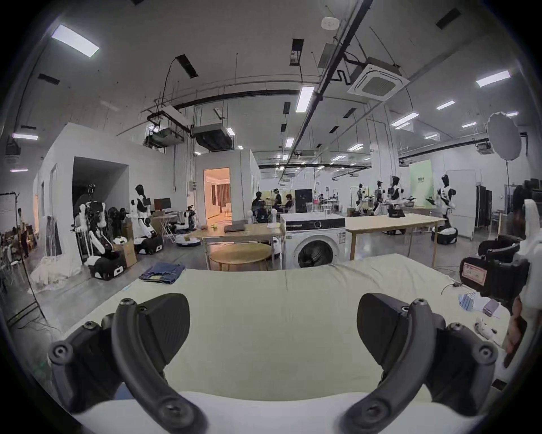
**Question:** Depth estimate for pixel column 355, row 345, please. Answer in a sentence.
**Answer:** From where the picture was taken, pixel column 355, row 345 is about 0.369 m away.

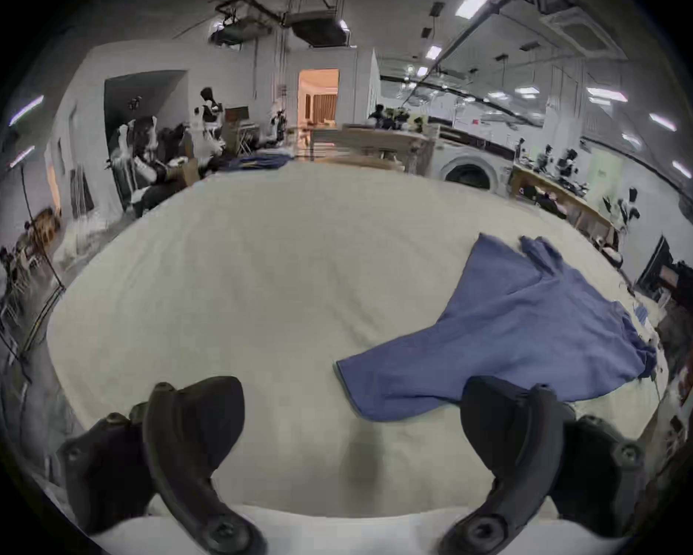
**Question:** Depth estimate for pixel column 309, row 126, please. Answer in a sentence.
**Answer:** From where the picture was taken, pixel column 309, row 126 is about 1.249 m away.

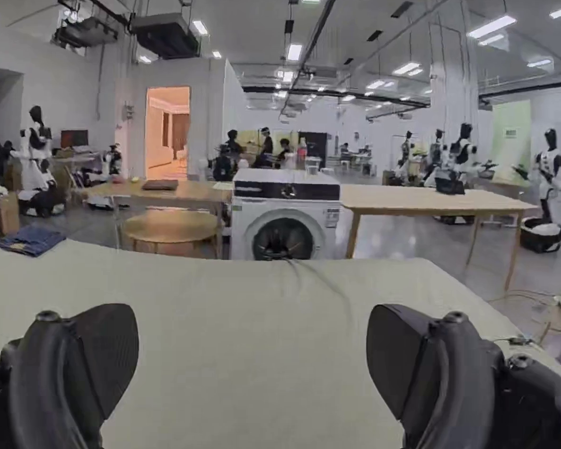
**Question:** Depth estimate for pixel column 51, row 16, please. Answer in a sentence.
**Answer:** From where the picture was taken, pixel column 51, row 16 is about 3.021 m away.

